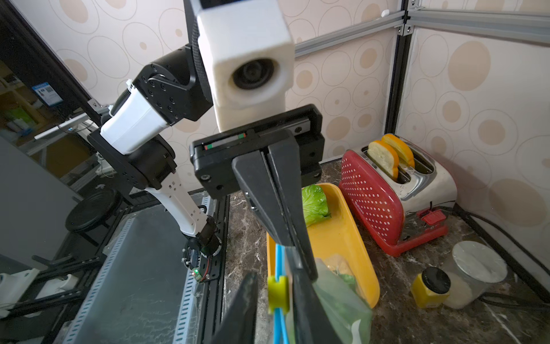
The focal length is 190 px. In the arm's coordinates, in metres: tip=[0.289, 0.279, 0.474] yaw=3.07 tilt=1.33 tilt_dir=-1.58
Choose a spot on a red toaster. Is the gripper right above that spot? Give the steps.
Red toaster: at (386, 193)
Where the gripper would land: (275, 280)
Offset right in the image ~ 0.195 m
Offset up in the image ~ 0.264 m
Image right, in the arm's axes = (cos(yaw), sin(yaw)) = (cos(3.07), sin(3.07)) = (-0.997, 0.072)
Image up, in the arm's axes = (-sin(yaw), cos(yaw)) = (-0.072, -0.997)
Move = offset right * image right + offset up * image up = 0.195 * (-0.997, 0.072) + 0.264 * (-0.072, -0.997) = (-0.213, -0.249) m
New position = tip + move = (0.289, 0.279) + (-0.213, -0.249) = (0.076, 0.030) m
Distance to move = sqrt((-0.213)**2 + (-0.249)**2) = 0.328 m
Lined up (within 0.02 m)? 0.328 >= 0.02, so no
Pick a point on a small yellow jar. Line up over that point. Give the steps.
Small yellow jar: at (430, 287)
Where the gripper would land: (275, 280)
Offset right in the image ~ 0.224 m
Offset up in the image ~ 0.108 m (as if seen from straight overhead; perspective puts the point's pixel below the landing spot)
Image right, in the arm's axes = (cos(yaw), sin(yaw)) = (cos(3.07), sin(3.07)) = (-0.997, 0.072)
Image up, in the arm's axes = (-sin(yaw), cos(yaw)) = (-0.072, -0.997)
Move = offset right * image right + offset up * image up = 0.224 * (-0.997, 0.072) + 0.108 * (-0.072, -0.997) = (-0.231, -0.092) m
New position = tip + move = (0.289, 0.279) + (-0.231, -0.092) = (0.058, 0.187) m
Distance to move = sqrt((-0.231)**2 + (-0.092)**2) = 0.249 m
Lined up already (within 0.02 m)? 0.249 >= 0.02, so no
